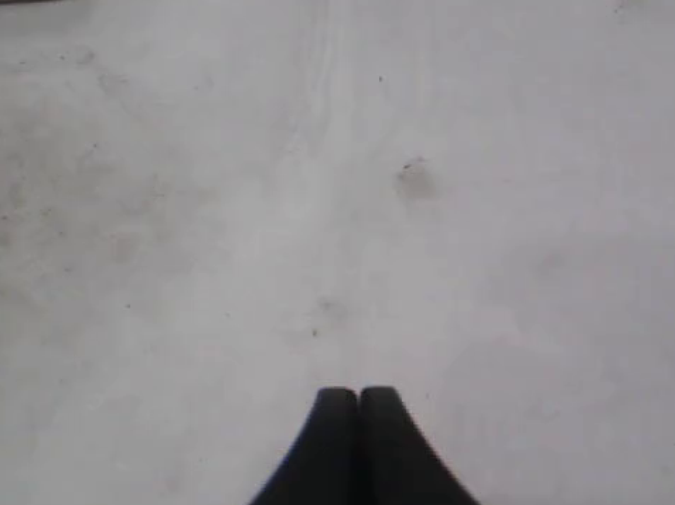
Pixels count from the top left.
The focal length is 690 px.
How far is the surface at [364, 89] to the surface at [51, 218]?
0.135 m
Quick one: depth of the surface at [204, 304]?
0.236 m
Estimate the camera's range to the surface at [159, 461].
0.204 m
